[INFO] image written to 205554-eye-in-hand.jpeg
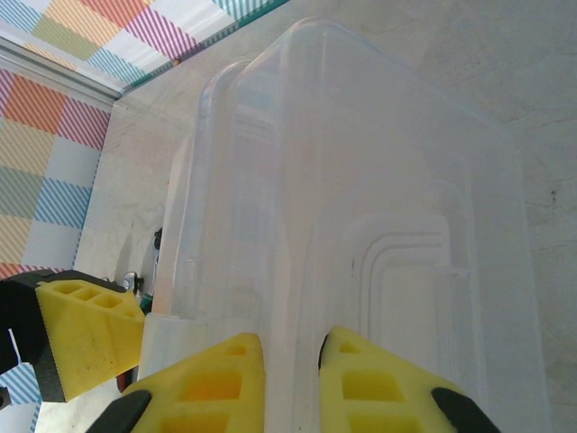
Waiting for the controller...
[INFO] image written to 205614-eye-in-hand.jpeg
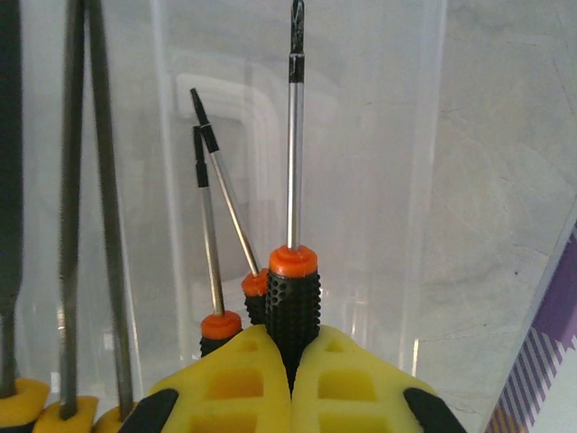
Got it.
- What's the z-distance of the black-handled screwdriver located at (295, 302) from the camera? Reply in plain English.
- The camera is 3.3 in from the black-handled screwdriver located at (295, 302).
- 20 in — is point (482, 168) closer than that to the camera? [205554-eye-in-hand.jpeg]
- Yes.
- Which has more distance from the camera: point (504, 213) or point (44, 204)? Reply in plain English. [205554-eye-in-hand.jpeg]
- Point (44, 204) sits farther back.
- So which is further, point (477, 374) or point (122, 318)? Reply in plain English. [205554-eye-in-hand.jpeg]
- Point (477, 374) is deeper.
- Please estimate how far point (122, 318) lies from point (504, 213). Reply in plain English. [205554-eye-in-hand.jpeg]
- My estimate is 8.2 in.
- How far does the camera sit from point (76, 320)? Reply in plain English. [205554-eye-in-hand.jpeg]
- Its depth is about 6.5 in.
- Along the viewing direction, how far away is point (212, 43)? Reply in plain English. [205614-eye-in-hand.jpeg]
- Approximately 7.2 in.
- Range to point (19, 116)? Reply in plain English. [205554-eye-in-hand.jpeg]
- Somewhere near 26.5 in.
